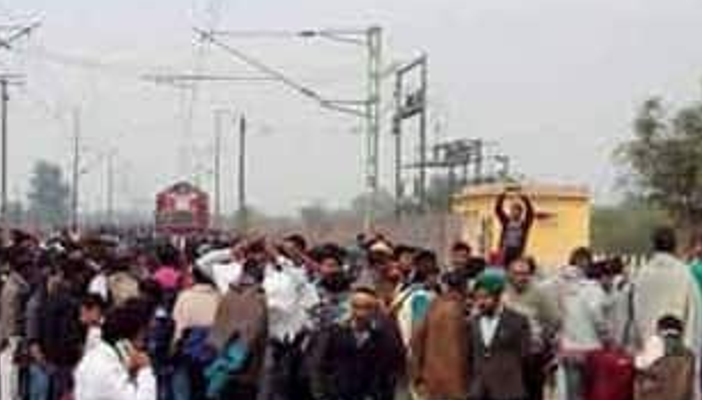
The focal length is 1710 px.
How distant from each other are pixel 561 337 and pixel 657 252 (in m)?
1.27

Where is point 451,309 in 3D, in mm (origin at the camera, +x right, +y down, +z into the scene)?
(741, 813, 12794)

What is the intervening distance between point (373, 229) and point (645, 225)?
54.7ft

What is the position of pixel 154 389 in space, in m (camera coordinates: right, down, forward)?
(-1.00, 0.96, 8.64)

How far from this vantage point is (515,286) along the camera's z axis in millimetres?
14198

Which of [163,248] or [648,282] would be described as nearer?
[648,282]

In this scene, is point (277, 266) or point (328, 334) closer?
point (328, 334)

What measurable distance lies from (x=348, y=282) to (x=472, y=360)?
49.4 inches

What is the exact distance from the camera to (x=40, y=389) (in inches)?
551

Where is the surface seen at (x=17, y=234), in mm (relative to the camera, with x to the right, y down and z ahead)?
(-3732, 379, 18981)

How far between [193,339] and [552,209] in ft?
53.5

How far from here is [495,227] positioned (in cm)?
2554

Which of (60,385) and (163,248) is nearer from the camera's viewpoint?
(60,385)

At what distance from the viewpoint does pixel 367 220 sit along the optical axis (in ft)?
121

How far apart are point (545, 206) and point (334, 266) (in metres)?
16.3

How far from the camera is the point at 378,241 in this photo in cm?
1658

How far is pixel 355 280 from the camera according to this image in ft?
50.6

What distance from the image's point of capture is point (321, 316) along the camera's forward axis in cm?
1244

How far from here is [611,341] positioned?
554 inches

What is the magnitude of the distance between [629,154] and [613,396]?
92.5 feet

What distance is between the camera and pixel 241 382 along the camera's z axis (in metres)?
12.9
